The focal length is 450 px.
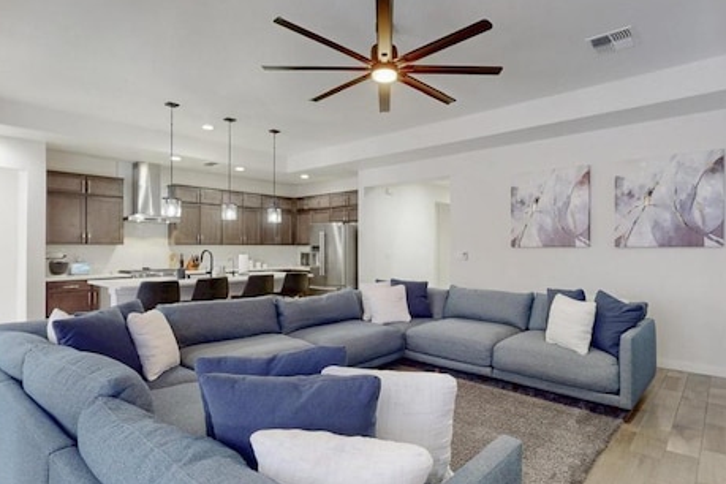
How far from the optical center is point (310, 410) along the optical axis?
119 cm

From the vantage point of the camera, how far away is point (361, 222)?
7343 mm

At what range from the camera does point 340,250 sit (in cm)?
773

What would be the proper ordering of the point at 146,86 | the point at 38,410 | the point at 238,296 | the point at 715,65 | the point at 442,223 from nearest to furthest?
the point at 38,410 → the point at 715,65 → the point at 146,86 → the point at 238,296 → the point at 442,223

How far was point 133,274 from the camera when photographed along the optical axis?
21.5 ft

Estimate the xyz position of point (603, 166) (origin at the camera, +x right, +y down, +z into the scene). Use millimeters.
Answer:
(2560, -801, 4768)

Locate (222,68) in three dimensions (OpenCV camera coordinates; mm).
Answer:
(-1243, -1528, 3973)

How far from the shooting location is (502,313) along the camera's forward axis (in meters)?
4.32

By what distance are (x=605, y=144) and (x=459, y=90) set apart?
1.71m

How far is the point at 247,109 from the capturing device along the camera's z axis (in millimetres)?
5106

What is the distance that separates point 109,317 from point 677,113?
5.03 m

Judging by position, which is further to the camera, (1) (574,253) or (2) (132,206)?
(2) (132,206)

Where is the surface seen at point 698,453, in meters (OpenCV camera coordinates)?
(1.97, 1.24, 2.61)

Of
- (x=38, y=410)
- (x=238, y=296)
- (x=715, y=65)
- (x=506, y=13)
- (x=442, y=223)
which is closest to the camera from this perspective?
(x=38, y=410)

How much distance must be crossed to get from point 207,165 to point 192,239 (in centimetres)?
126

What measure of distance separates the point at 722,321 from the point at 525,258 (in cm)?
193

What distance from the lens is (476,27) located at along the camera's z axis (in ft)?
8.09

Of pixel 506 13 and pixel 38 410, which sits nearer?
pixel 38 410

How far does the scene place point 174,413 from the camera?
83.1 inches

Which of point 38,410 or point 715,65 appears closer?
point 38,410

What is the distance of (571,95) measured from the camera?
4460 millimetres

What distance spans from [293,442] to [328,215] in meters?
7.50

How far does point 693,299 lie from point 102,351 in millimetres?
4937
